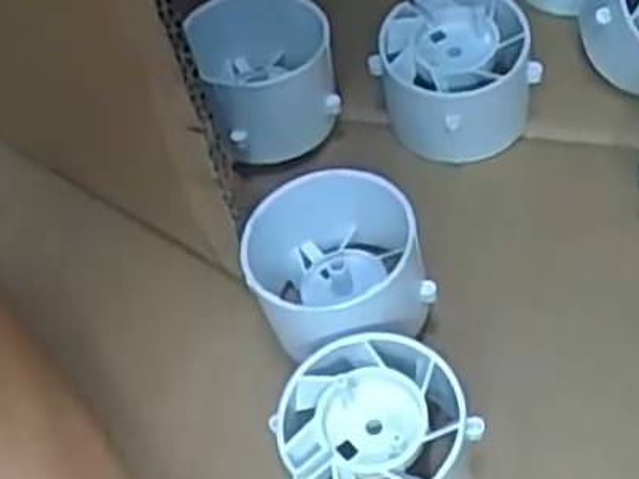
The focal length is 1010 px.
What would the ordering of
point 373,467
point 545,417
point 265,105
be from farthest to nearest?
point 265,105 > point 545,417 > point 373,467

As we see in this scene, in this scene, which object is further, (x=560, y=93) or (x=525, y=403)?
(x=560, y=93)

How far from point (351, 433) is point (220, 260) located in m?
0.082

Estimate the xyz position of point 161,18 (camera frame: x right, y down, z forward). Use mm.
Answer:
(-34, -48, 226)

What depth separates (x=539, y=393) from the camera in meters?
0.296

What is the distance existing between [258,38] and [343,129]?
42mm

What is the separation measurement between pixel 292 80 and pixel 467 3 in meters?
0.063

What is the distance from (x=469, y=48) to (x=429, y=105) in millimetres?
26

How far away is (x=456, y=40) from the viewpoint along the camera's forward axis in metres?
0.331

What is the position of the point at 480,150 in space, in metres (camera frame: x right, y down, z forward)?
(0.053, -0.030, 0.332)

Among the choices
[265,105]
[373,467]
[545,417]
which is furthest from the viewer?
[265,105]

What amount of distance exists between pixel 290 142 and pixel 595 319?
0.115 m

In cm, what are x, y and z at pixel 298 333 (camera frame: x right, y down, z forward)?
(-0.6, 2.6, 27.7)

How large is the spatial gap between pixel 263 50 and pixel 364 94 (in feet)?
0.125

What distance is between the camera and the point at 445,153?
332 millimetres

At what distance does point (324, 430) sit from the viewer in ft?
0.849

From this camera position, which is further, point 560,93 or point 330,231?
point 560,93

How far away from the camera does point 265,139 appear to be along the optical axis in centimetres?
33.3

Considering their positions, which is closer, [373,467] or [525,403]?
[373,467]

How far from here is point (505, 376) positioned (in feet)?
0.974

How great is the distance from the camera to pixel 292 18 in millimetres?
347

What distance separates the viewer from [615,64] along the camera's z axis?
0.329m

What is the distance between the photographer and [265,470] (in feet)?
0.968
